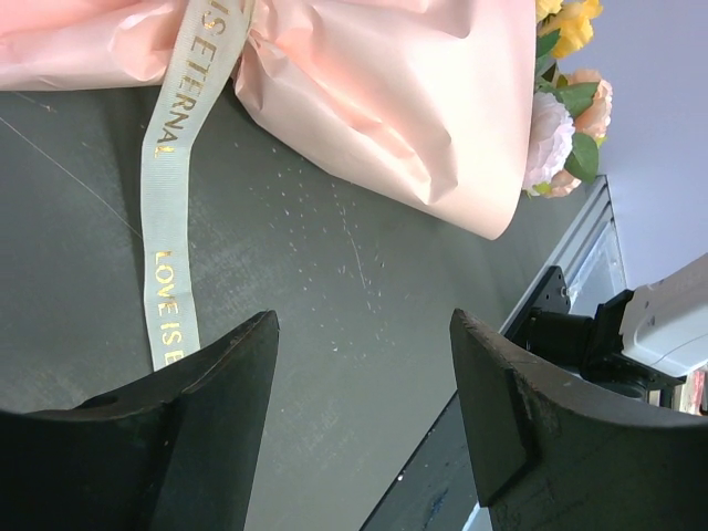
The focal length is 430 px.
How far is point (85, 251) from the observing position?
0.201 m

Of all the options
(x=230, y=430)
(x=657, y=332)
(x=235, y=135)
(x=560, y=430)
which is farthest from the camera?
(x=657, y=332)

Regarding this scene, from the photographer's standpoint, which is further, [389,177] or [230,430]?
[389,177]

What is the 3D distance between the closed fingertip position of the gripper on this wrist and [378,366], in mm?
197

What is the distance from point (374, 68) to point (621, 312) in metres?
0.315

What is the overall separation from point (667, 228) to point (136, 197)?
0.716m

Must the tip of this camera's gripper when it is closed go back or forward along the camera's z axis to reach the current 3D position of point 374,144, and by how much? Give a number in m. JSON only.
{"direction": "forward", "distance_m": 0.092}

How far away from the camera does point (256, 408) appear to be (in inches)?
4.79

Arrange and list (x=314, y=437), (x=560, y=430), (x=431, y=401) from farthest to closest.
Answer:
(x=431, y=401) → (x=314, y=437) → (x=560, y=430)

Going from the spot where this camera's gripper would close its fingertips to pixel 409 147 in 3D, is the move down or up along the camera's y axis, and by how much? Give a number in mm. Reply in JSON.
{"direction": "up", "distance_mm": 87}

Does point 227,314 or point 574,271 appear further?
point 574,271

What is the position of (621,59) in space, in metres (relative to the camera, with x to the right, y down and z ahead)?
(0.333, -0.264, 0.545)

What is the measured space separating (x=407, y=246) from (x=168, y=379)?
0.920 feet

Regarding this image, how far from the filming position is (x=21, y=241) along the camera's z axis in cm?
18.5

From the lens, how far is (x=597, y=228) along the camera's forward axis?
63.6 cm

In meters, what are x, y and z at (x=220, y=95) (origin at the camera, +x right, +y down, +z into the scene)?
(-0.078, -0.096, 0.242)

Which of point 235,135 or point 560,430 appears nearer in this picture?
point 560,430

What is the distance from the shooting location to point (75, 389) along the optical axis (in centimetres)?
20.0

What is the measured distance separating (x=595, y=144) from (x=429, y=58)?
0.251 metres

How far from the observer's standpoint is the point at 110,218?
208mm

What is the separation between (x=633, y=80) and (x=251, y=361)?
0.636m

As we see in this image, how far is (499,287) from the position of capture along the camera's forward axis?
1.492 ft

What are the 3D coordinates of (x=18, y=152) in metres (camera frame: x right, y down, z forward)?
(-0.146, -0.049, 0.183)

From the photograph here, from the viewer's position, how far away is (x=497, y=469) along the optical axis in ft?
0.322

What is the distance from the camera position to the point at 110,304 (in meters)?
0.209

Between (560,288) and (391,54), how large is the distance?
0.420m

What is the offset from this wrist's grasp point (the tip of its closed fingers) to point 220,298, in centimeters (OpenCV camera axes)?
(-8.1, -0.1, 9.8)
